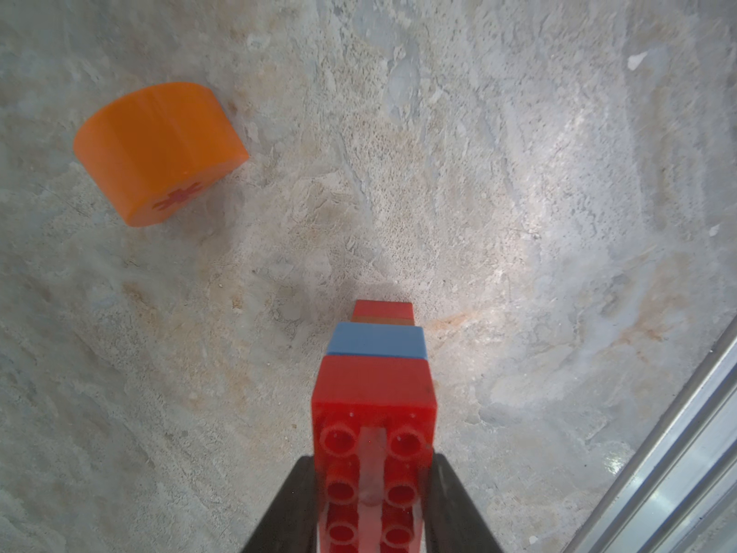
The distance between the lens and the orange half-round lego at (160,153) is 11.5 centimetres.
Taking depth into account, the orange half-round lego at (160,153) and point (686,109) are 20.1 centimetres apart.
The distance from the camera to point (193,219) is 15.0 centimetres.
